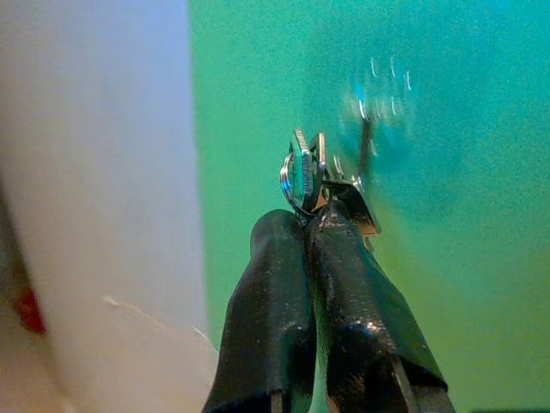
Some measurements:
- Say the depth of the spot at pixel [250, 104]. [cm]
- 14.5 centimeters or so.
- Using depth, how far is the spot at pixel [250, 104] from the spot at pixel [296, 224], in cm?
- About 7.1 centimeters.
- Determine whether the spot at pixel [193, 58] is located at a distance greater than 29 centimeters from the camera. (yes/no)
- no
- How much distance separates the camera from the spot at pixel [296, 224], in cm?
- Looks like 9.3 centimeters.
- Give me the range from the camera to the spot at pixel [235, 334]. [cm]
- Looks like 6.0 centimeters.
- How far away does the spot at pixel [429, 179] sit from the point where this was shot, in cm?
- The spot at pixel [429, 179] sits about 10.3 centimeters away.
